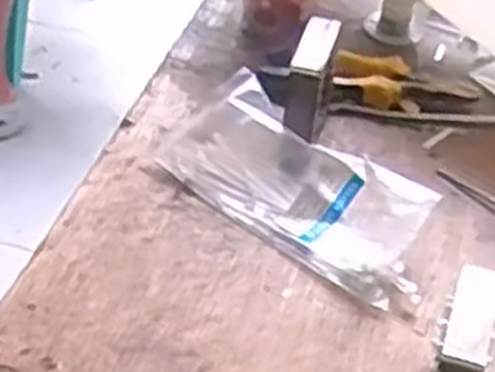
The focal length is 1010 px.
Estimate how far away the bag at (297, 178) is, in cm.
62.8
